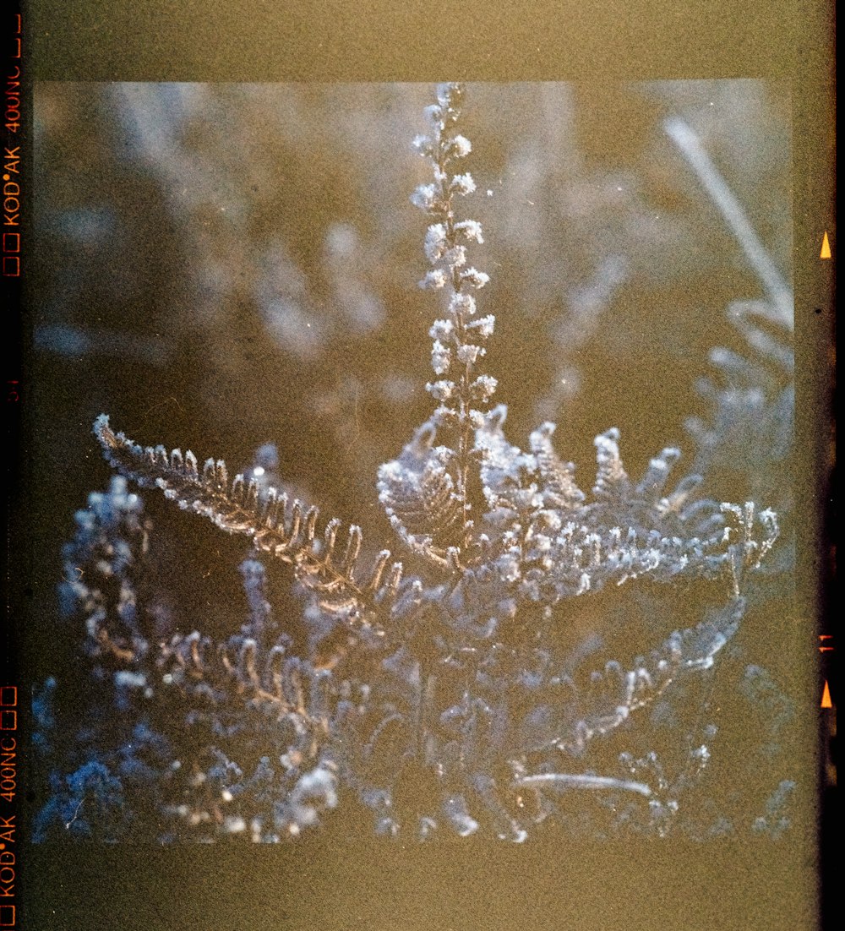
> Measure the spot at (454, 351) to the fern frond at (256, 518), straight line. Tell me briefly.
My estimate is 8.0 cm.
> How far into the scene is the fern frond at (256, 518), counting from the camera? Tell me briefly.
The depth is 46.4 cm.
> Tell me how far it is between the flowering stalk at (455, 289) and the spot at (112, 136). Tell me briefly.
It's about 11.5 cm.
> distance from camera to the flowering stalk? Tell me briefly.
Around 46.5 cm.
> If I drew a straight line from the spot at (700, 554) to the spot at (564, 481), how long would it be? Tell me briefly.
Straight line: 4.8 cm.
